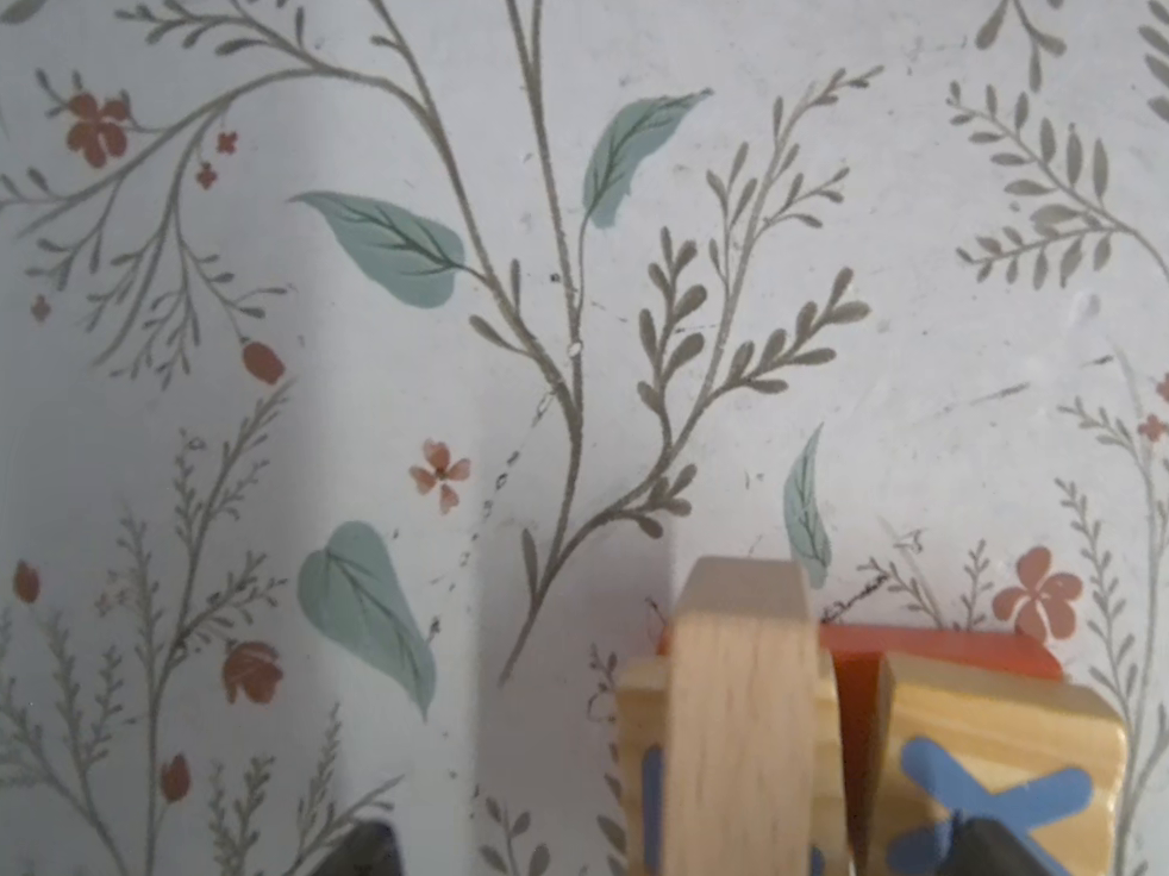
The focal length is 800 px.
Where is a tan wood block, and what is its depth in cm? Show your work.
Pixel: (1004, 746)
Endpoints: (870, 782), (1113, 814)
Apparent size = √((1113 - 870)² + (814 - 782)²) = 245 px
Actual size ≈ 3.1 cm
Depth = focal length × actual size / apparent size = 800 × 3.1 / 245 = 10.1 cm
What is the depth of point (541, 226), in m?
0.139
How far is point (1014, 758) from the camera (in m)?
0.103
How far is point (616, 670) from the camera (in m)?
0.139
